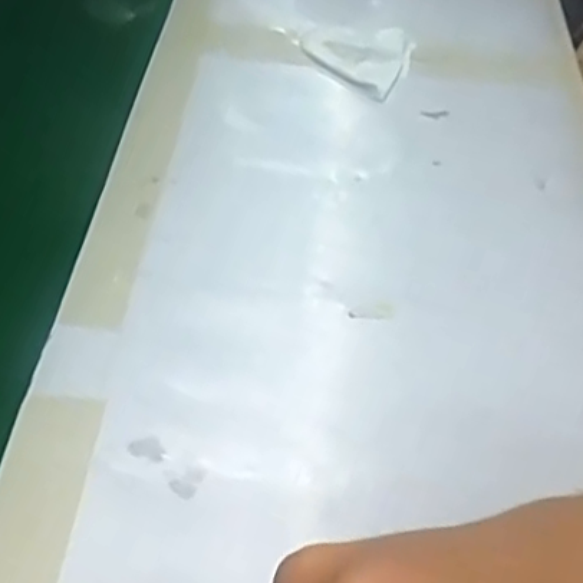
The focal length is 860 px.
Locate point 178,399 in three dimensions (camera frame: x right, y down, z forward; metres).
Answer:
(-0.058, 0.056, 0.434)

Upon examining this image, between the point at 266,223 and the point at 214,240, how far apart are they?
0.125 ft

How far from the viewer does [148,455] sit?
0.40 meters

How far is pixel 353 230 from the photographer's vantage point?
0.55 metres

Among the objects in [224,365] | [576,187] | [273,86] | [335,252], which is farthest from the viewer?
[273,86]

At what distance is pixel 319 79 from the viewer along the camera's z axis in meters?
0.67

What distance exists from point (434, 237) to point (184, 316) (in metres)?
0.17

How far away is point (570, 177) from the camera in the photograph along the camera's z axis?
1.968 ft

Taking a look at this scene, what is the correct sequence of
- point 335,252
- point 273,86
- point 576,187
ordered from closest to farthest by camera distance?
point 335,252 → point 576,187 → point 273,86

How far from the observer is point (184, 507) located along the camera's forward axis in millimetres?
389

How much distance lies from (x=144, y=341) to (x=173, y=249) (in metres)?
0.08

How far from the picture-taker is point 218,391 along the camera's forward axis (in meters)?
0.44

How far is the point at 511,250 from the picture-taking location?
0.54 metres

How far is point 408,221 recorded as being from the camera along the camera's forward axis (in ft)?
1.83

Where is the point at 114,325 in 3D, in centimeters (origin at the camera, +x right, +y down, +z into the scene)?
(-9.8, 1.9, 47.0)

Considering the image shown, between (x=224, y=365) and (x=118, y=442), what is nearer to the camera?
(x=118, y=442)

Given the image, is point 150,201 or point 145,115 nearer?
point 150,201

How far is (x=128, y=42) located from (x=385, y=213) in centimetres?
40.4

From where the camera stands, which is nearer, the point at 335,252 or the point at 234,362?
the point at 234,362

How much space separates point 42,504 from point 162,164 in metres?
0.27

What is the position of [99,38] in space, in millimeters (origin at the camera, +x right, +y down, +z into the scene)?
(-184, -240, 839)

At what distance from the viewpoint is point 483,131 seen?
63.1cm

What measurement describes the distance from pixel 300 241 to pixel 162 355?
4.91 inches
